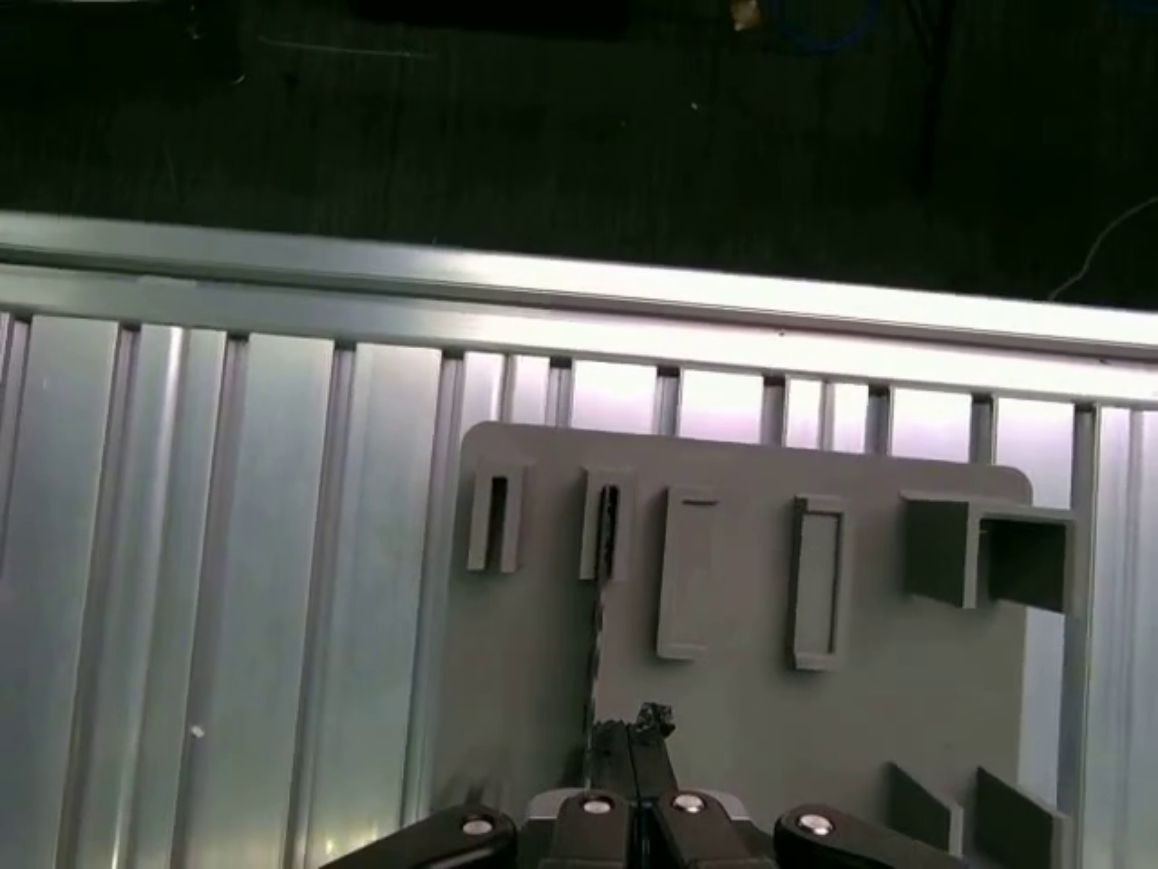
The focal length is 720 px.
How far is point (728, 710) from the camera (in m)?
0.252
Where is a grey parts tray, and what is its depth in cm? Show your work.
Position in the image: (818, 605)
Opposite edges: (447, 618), (1021, 668)
Apparent span = √((1021 − 447)² + (668 − 618)²) = 576 px
True span ≈ 20.7 cm
Distance = focal length × true span ÷ apparent span = 720 × 20.7 ÷ 576 = 25.9 cm
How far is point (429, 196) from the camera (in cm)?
107.5
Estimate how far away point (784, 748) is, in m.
0.252
